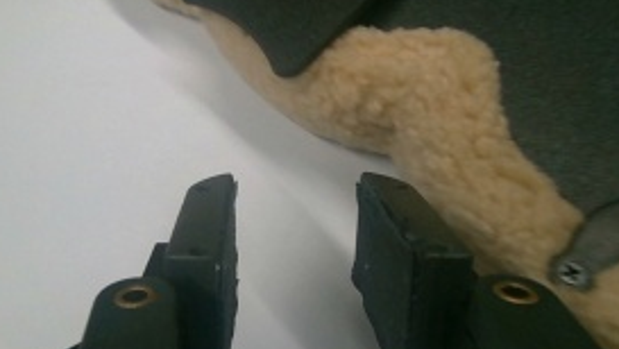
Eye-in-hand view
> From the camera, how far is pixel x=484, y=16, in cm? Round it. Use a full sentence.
From the viewpoint of this photo, pixel x=484, y=16 is 12 centimetres away.
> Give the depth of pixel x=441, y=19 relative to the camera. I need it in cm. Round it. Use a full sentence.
From the viewpoint of this photo, pixel x=441, y=19 is 12 centimetres away.
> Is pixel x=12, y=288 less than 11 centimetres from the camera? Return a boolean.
false
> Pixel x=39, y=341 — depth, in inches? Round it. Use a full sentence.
Pixel x=39, y=341 sits 5 inches from the camera.
